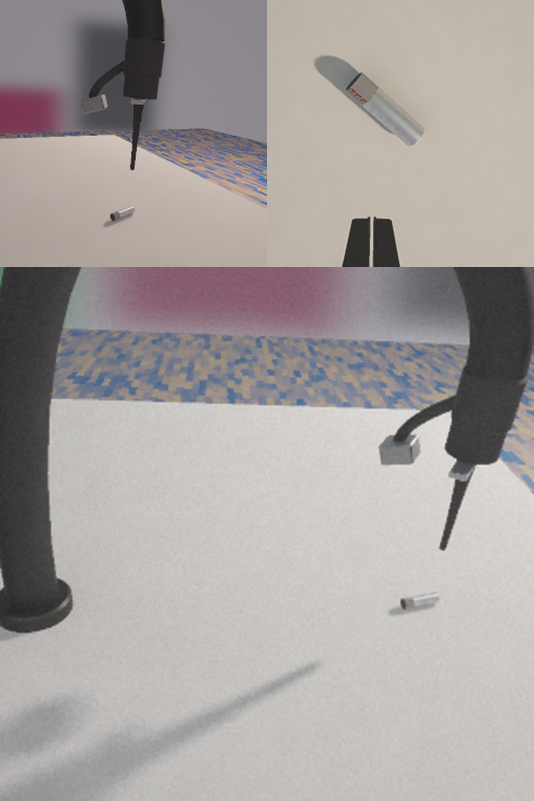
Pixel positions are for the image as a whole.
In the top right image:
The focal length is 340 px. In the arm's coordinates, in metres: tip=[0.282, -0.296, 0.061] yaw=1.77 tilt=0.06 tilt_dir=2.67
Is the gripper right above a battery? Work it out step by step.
Battery: at (385, 109)
Where the gripper would land: (367, 127)
Offset right in the image ≈ 0.009 m
Offset up in the image ≈ 0.015 m
Image right, in the arm's axes = (cos(yaw), sin(yaw)) = (cos(1.77), sin(1.77)) = (-0.198, 0.980)
Image up, in the arm's axes = (-sin(yaw), cos(yaw)) = (-0.980, -0.198)
Move = offset right × image right + offset up × image up = 0.009 × (-0.198, 0.980) + 0.015 × (-0.980, -0.198) = (-0.016, 0.006) m
Goal = tip + move = (0.282, -0.296) + (-0.016, 0.006) = (0.266, -0.290) m
Distance to move = √((-0.016)² + 0.006²) = 0.017 m
Lined up (within 0.02 m)? 0.017 < 0.02, so yes
